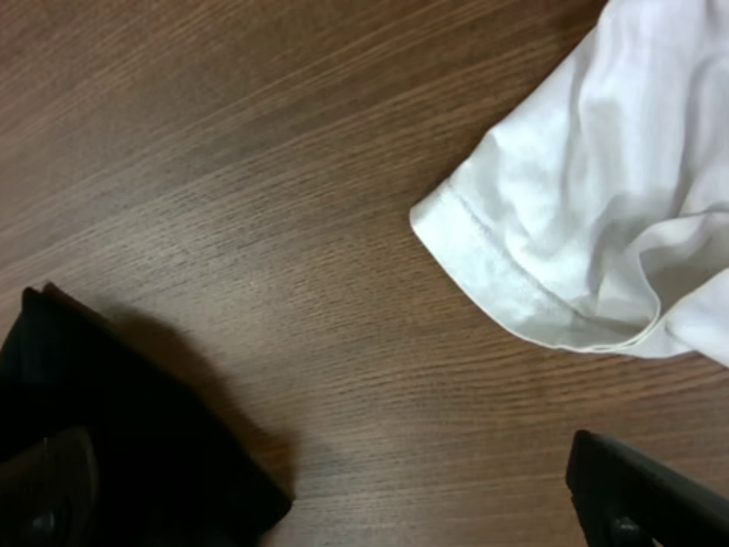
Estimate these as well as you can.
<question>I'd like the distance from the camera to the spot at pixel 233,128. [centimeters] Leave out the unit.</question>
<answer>22</answer>
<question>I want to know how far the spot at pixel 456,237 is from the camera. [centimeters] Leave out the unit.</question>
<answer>19</answer>
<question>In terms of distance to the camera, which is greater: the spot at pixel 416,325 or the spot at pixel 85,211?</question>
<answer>spot at pixel 85,211</answer>
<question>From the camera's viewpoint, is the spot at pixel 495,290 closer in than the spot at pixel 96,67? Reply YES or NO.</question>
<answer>YES</answer>
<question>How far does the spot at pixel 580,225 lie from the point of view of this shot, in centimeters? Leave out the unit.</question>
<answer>19</answer>
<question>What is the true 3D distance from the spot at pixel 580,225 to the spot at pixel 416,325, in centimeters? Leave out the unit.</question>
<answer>8</answer>
